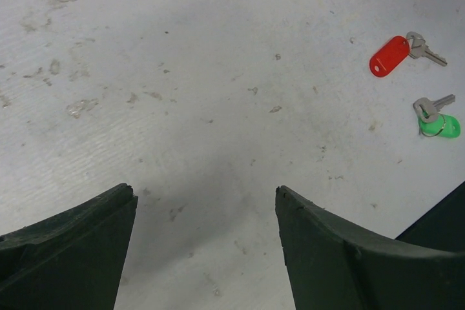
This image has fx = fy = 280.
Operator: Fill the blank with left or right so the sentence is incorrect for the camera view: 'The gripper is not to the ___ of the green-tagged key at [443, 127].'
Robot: left
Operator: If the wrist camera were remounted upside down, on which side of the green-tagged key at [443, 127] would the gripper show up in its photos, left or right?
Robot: right
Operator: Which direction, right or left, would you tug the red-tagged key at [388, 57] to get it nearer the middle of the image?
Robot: left
